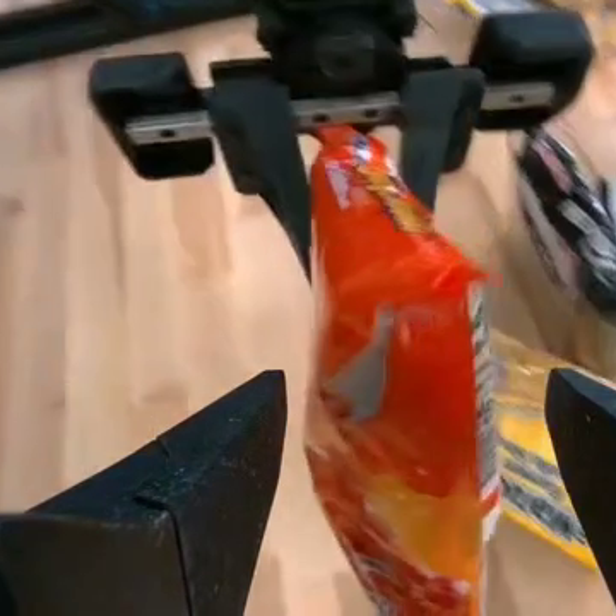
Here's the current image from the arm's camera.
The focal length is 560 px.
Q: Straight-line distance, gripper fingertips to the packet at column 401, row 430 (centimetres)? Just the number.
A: 0.8
